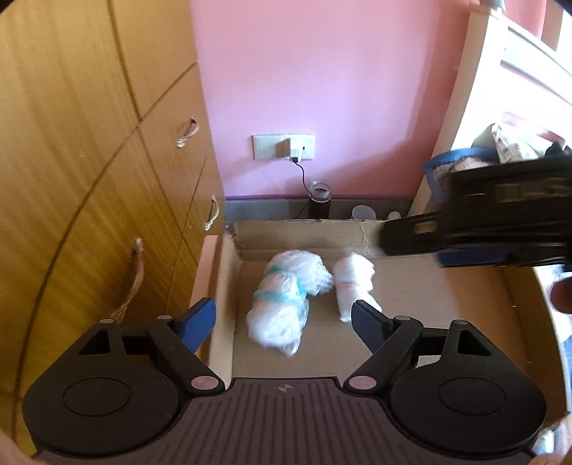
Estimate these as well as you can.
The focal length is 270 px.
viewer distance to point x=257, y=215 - 92.8 centimetres
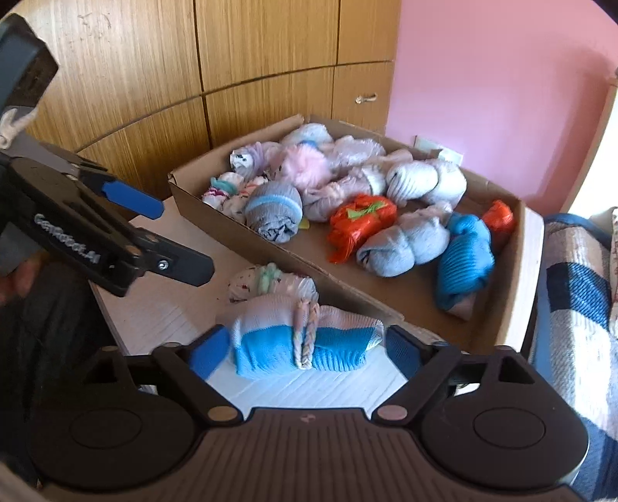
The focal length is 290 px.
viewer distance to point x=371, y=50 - 59.6 centimetres
